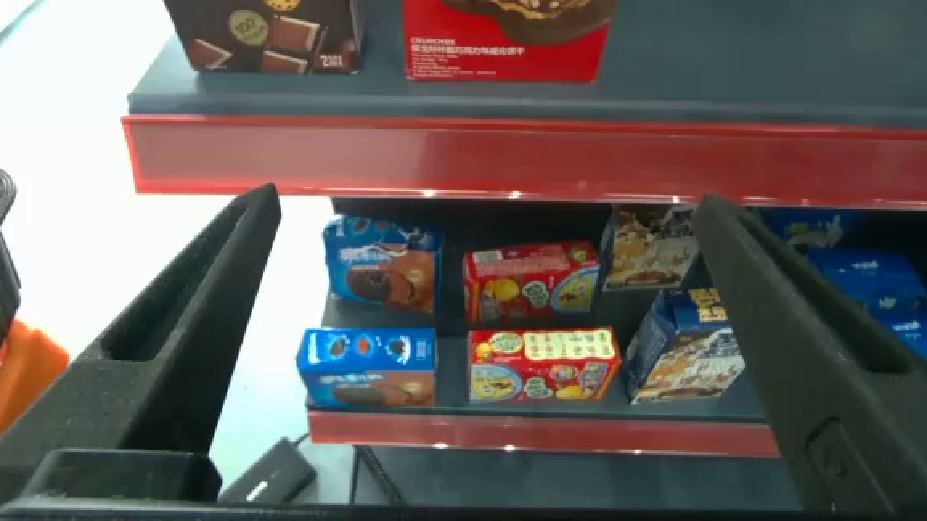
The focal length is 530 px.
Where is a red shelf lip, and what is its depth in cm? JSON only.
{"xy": [842, 166], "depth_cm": 25.9}
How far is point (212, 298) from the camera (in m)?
0.093
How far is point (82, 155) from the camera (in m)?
1.678
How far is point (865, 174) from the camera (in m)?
0.261
